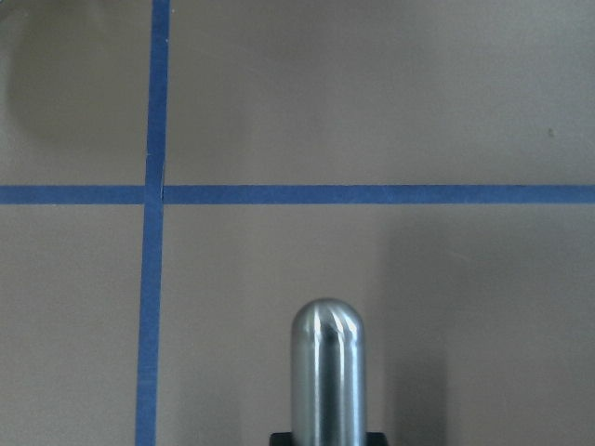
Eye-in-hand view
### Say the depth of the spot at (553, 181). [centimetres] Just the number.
22.0

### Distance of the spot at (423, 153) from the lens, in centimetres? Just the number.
22.2

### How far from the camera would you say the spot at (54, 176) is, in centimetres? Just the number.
22.2

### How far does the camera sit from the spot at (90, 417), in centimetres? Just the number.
20.8

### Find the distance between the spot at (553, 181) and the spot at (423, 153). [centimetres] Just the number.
6.8

